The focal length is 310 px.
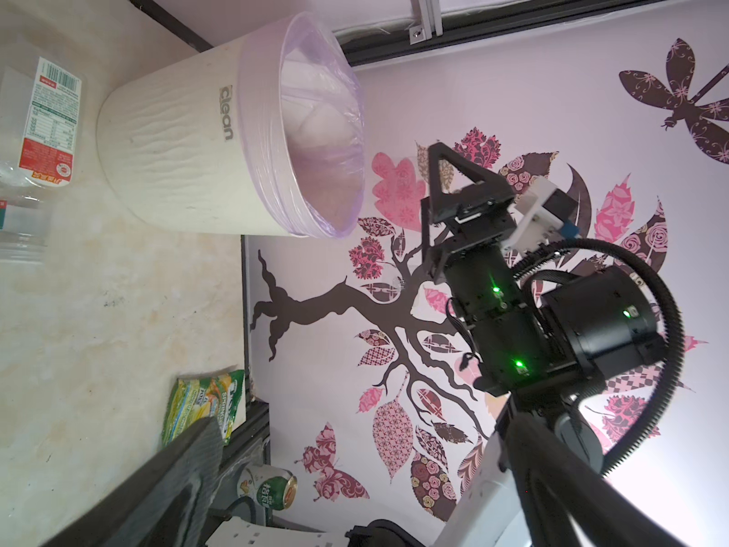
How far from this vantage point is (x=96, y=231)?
404 millimetres

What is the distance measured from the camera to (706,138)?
18.47 inches

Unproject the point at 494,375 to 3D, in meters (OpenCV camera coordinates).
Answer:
(0.110, 0.080, 0.264)

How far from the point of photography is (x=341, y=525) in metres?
0.726

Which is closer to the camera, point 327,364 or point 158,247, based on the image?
point 158,247

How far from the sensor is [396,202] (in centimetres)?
62.7

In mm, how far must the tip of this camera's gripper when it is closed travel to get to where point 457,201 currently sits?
200

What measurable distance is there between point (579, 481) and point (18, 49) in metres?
0.570

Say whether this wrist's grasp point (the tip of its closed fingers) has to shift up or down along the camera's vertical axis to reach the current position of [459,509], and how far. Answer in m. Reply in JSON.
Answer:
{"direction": "down", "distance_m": 0.167}

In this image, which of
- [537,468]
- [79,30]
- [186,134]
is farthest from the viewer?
[79,30]

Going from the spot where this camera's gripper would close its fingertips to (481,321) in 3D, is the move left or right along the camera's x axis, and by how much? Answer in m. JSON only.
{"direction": "right", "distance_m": 0.104}

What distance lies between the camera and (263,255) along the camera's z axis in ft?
2.434

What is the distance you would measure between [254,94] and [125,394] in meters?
0.432

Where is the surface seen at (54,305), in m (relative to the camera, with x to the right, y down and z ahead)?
(-0.371, 0.035, 0.365)

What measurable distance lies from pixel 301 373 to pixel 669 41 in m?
0.888

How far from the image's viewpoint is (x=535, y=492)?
8.6 cm

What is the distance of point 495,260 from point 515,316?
0.157ft

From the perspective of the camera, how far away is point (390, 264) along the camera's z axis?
0.641 m

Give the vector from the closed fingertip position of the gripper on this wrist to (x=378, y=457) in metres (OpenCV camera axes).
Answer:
(0.033, 0.327, 0.587)

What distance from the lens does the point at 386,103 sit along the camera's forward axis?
62.1 cm

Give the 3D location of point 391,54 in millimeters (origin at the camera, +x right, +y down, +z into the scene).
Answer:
(54, -409, 595)

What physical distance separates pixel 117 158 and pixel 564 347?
0.537m

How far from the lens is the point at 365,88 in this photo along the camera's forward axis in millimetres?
633

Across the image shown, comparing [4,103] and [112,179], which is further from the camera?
[112,179]

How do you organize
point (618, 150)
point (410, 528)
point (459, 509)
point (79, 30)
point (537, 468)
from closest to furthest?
1. point (537, 468)
2. point (459, 509)
3. point (79, 30)
4. point (618, 150)
5. point (410, 528)

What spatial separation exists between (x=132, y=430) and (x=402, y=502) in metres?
0.534

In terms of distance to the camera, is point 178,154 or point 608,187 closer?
point 178,154
